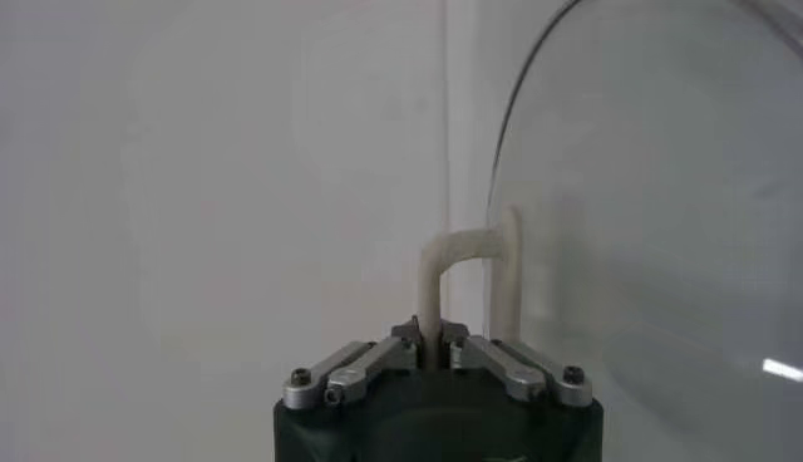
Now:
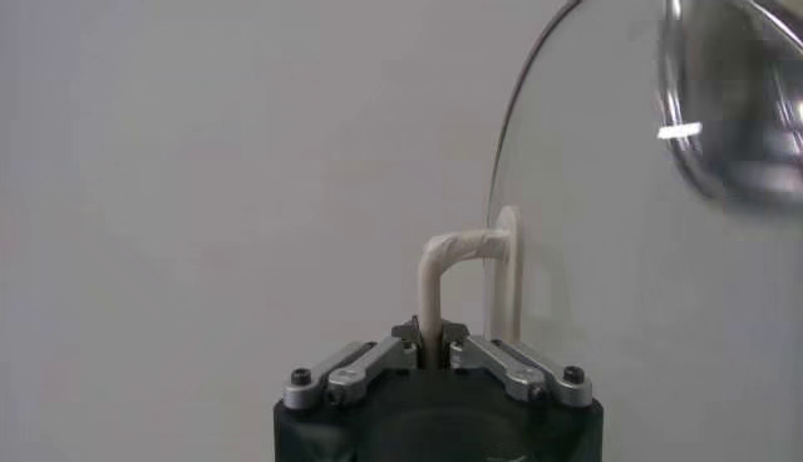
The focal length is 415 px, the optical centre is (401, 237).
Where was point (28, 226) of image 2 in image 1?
out of view
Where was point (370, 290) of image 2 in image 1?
out of view
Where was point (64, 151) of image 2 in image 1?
out of view
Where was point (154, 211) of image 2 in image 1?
out of view
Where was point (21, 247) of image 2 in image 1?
out of view
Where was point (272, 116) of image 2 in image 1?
out of view
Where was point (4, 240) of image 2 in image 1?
out of view
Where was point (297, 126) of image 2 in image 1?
out of view
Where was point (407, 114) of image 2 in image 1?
out of view
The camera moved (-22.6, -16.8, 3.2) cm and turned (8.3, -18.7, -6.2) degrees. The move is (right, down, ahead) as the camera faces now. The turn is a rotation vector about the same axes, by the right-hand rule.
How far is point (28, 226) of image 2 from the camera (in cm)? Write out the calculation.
In image 1: out of view, so can't triangulate
Depth ≈ 51.8 cm
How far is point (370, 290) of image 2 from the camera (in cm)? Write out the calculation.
In image 1: out of view, so can't triangulate
Depth ≈ 49.1 cm
